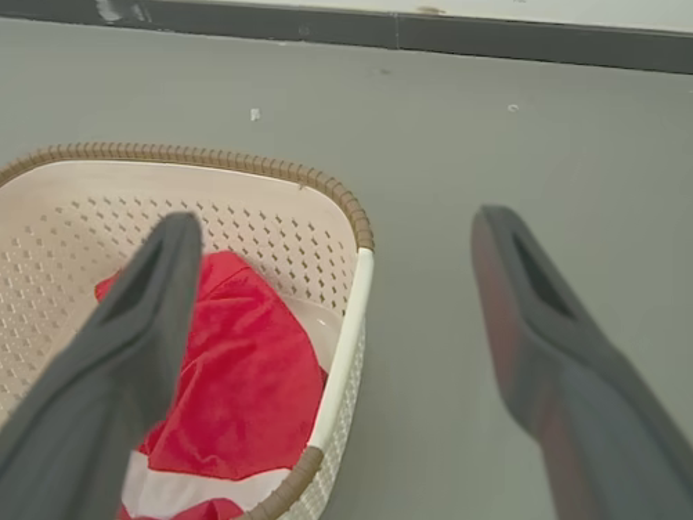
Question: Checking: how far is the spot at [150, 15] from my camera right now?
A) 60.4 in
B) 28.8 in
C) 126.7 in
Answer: B) 28.8 in

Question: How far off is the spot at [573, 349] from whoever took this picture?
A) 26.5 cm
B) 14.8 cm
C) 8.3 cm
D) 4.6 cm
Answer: C) 8.3 cm

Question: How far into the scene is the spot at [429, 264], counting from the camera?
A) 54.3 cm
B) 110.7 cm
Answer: A) 54.3 cm

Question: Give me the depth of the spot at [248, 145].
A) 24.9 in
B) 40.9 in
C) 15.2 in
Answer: A) 24.9 in

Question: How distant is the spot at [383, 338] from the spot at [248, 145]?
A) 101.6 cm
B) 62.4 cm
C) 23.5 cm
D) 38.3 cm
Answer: C) 23.5 cm

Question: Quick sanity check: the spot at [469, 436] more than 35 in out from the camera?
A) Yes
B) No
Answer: B) No

